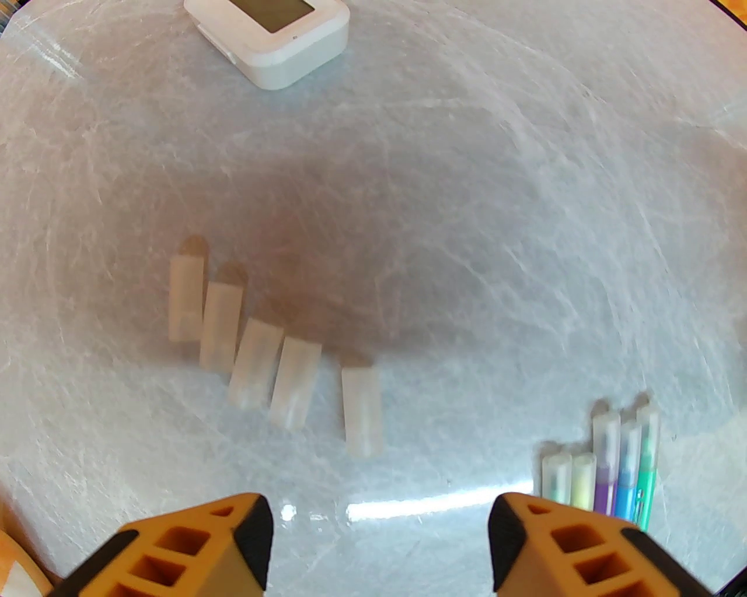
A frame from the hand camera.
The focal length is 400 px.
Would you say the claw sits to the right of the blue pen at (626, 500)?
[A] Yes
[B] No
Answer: B
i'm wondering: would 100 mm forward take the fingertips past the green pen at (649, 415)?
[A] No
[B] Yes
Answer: B
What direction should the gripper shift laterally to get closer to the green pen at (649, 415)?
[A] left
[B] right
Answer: B
